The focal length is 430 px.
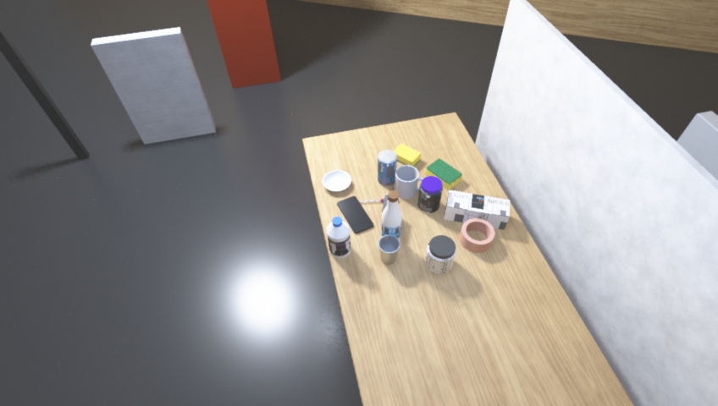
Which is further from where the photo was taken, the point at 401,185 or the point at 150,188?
the point at 150,188

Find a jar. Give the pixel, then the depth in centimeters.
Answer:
[430,194], 138.8 centimeters

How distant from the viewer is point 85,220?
232.6 centimetres

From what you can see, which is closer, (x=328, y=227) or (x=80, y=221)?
(x=328, y=227)

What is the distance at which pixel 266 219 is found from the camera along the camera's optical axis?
230.1 cm

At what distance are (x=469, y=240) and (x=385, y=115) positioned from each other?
166.9cm

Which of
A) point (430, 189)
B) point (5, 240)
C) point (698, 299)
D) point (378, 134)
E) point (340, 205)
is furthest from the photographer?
point (5, 240)

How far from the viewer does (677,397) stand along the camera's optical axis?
1096 mm

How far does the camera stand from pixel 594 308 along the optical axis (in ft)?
4.46

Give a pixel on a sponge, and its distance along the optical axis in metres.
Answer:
(407, 156), 1.591 metres

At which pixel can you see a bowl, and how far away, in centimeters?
[336, 180], 156.3 centimeters

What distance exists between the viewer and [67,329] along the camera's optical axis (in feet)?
6.32

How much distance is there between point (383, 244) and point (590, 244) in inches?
24.86

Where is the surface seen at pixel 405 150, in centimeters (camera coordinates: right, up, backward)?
(17.2, 19.4, -160.8)

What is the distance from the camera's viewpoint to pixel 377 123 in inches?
109.84

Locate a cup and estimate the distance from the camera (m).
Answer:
(389, 245), 1.337 m

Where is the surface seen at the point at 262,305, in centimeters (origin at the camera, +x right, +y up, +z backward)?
(-44.5, -47.2, -197.8)

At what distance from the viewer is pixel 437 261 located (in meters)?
1.26

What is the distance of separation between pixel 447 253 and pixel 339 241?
0.32 m

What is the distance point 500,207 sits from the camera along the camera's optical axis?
1379mm

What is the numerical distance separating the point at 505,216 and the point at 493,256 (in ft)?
0.43
